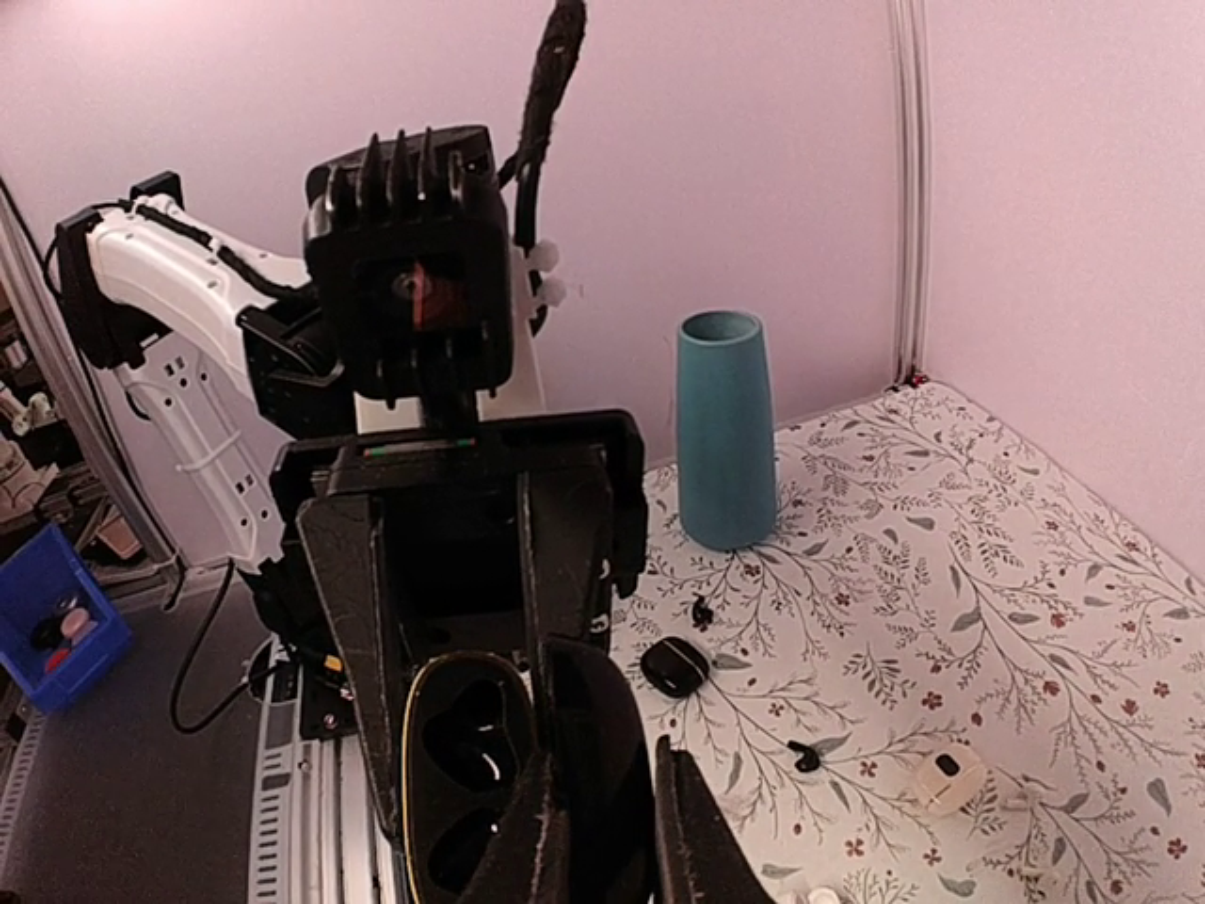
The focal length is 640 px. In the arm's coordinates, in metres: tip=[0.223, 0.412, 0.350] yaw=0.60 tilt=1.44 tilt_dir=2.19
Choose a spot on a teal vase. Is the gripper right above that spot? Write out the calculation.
Teal vase: at (725, 405)
Going straight down, the gripper lands at: (613, 776)
Error right in the picture ≈ 0.076 m
Error up in the picture ≈ 0.406 m
Picture right, in the arm's axes = (cos(yaw), sin(yaw)) = (cos(0.60), sin(0.60)) = (0.825, 0.565)
Picture up, in the arm's axes = (-sin(yaw), cos(yaw)) = (-0.565, 0.825)
Move = error right · picture right + error up · picture up = 0.076 · (0.825, 0.565) + 0.406 · (-0.565, 0.825) = (-0.167, 0.378) m
Target = tip + move = (0.223, 0.412) + (-0.167, 0.378) = (0.056, 0.790) m
Length of the move = √((-0.167)² + 0.378²) = 0.413 m
Lined up (within 0.02 m)? 0.413 ≥ 0.02, so no
